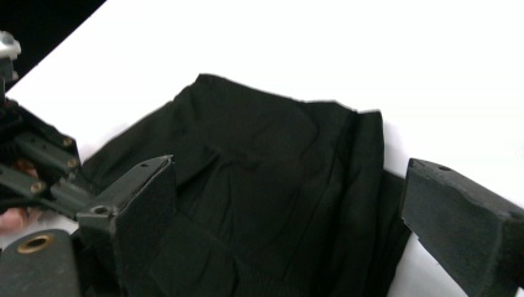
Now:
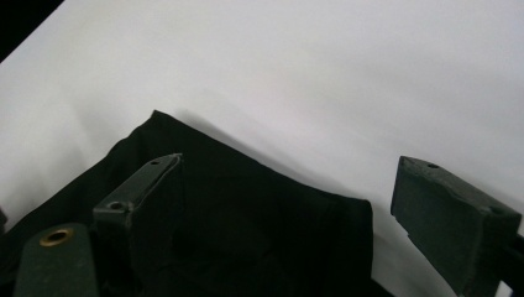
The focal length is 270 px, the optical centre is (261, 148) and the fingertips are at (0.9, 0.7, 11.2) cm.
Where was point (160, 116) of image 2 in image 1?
[206, 77]
